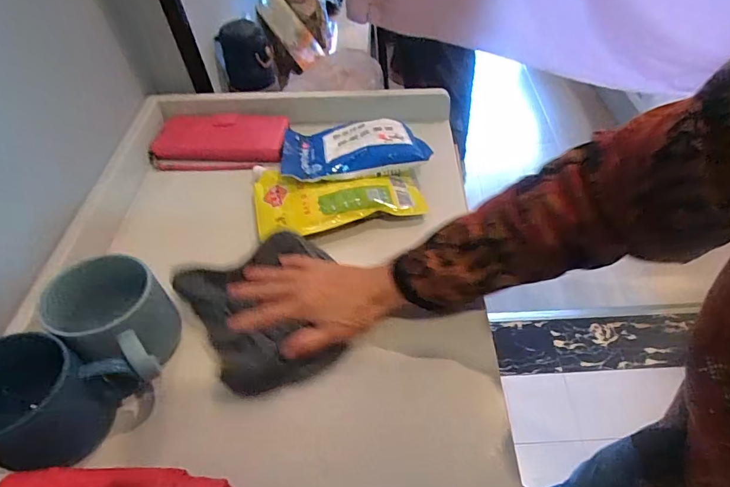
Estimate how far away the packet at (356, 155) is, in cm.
56.2
